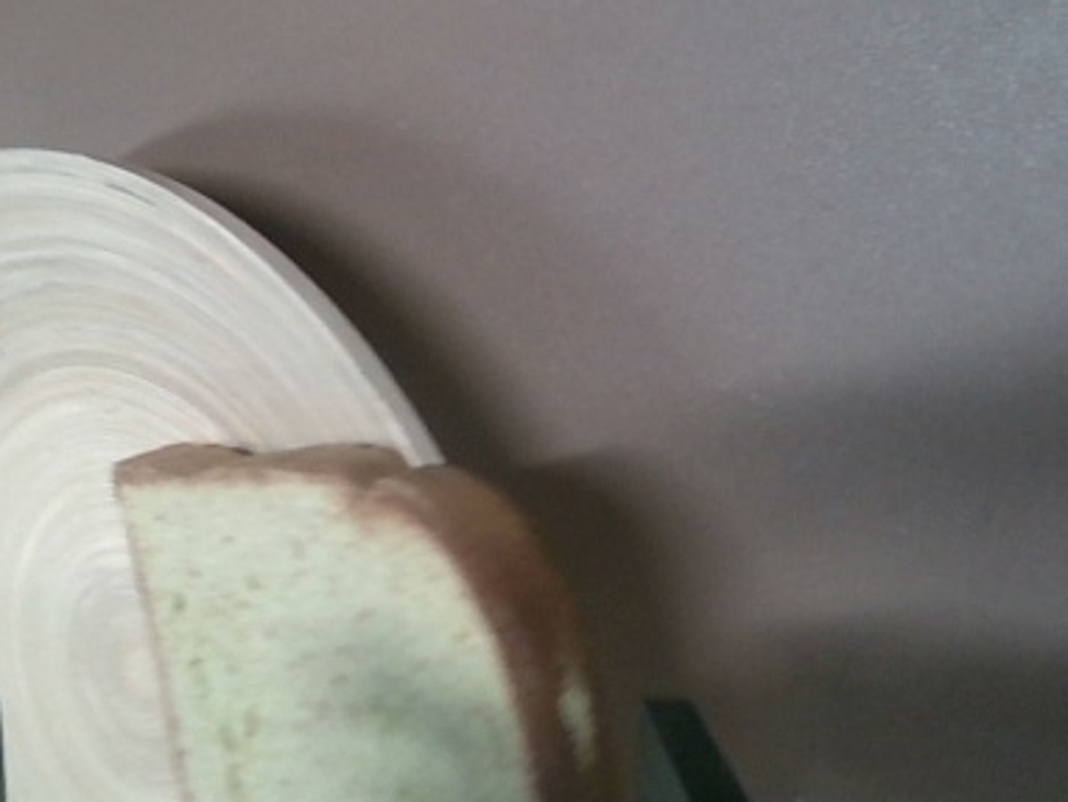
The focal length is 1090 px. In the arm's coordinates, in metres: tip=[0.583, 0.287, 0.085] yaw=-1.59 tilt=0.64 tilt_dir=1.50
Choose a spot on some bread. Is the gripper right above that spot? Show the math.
Bread: at (390, 736)
Where the gripper would land: (448, 660)
Gap right in the picture ≈ -0.019 m
Gap up in the picture ≈ -0.021 m
Picture right, in the arm's axes = (cos(yaw), sin(yaw)) = (cos(-1.59), sin(-1.59)) = (-0.019, -1.000)
Picture up, in the arm's axes = (-sin(yaw), cos(yaw)) = (1.000, -0.019)
Move = gap right × picture right + gap up × picture up = -0.019 × (-0.019, -1.000) + (-0.021) × (1.000, -0.019) = (-0.021, 0.019) m
Target = tip + move = (0.583, 0.287) + (-0.021, 0.019) = (0.562, 0.306) m
Distance to move = √((-0.021)² + 0.019²) = 0.028 m
Lined up (within 0.02 m)? 0.028 ≥ 0.02, so no
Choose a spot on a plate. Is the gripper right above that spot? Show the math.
Plate: at (37, 317)
Where the gripper would land: (448, 660)
Gap right in the picture ≈ -0.163 m
Gap up in the picture ≈ 0.053 m
Picture right, in the arm's axes = (cos(yaw), sin(yaw)) = (cos(-1.59), sin(-1.59)) = (-0.019, -1.000)
Picture up, in the arm's axes = (-sin(yaw), cos(yaw)) = (1.000, -0.019)
Move = gap right × picture right + gap up × picture up = -0.163 × (-0.019, -1.000) + 0.053 × (1.000, -0.019) = (0.056, 0.162) m
Target = tip + move = (0.583, 0.287) + (0.056, 0.162) = (0.639, 0.449) m
Distance to move = √(0.056² + 0.162²) = 0.171 m
Lined up (within 0.02 m)? 0.171 ≥ 0.02, so no
